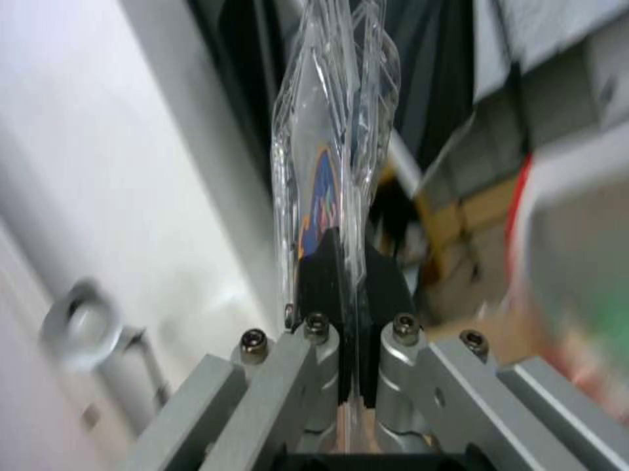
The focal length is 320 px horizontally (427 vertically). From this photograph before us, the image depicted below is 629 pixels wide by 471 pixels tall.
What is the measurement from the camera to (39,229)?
3.152 feet

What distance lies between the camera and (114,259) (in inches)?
36.53

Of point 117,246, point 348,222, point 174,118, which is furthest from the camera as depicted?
point 117,246

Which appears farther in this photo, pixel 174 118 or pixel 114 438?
pixel 114 438

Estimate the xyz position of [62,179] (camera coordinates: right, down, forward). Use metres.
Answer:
(-0.707, -0.125, 0.877)

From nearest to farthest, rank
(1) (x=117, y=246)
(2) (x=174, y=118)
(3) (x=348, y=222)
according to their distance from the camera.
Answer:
(3) (x=348, y=222), (2) (x=174, y=118), (1) (x=117, y=246)

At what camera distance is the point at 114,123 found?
0.777 m

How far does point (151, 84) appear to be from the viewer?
0.719 metres

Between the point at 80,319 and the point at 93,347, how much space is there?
0.161 feet

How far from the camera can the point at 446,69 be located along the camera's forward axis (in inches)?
33.29

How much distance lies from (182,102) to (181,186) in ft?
0.503

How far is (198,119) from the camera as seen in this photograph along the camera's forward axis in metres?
0.799

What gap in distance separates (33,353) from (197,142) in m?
0.641

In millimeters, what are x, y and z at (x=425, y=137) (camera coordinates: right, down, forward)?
(295, -206, 860)

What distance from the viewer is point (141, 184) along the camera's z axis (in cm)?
81.7

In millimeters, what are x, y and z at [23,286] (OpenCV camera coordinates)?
(-808, 98, 870)

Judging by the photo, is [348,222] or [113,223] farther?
[113,223]

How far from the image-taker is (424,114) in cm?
84.8

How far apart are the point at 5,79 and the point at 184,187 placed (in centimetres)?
53.2

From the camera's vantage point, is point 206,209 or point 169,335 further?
point 169,335

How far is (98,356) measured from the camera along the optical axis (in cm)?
62.7

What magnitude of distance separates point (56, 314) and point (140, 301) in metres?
0.373

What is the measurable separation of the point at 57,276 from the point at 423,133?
1.162 metres
